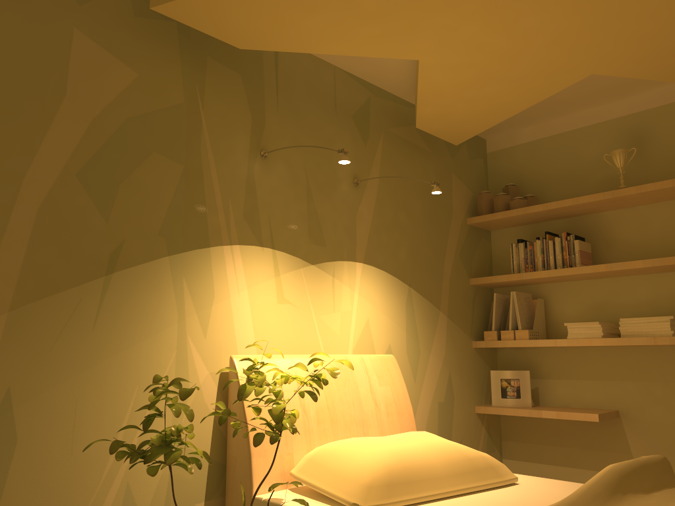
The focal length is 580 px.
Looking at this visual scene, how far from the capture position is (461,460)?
222 cm

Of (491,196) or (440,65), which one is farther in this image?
(491,196)

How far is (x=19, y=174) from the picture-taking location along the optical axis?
6.24 ft

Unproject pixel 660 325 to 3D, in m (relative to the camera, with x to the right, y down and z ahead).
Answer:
(1.65, 0.37, 2.99)

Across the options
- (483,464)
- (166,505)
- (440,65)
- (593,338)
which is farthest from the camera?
(593,338)

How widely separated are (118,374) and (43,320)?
0.32m

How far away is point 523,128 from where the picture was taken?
397 cm

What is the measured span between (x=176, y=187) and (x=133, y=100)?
1.19ft

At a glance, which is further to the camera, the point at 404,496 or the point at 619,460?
the point at 619,460

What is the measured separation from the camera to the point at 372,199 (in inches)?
125

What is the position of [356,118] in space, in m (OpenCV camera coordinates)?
(0.10, -0.73, 3.16)

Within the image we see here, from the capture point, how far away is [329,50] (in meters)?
2.46

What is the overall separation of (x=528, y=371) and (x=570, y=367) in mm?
251

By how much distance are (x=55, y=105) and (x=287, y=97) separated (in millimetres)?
1109

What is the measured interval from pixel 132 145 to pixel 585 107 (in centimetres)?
276

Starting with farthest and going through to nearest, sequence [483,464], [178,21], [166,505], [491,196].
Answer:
[491,196]
[178,21]
[483,464]
[166,505]

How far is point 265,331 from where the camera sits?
254cm

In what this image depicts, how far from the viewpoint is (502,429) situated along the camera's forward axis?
381 cm

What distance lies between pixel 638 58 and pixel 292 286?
5.97 feet

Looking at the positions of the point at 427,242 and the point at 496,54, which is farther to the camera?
the point at 427,242

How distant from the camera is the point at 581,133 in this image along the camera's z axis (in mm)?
3682

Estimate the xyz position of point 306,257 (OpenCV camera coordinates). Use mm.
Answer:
(-148, 23, 2767)

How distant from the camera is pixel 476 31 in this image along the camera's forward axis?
7.60 ft
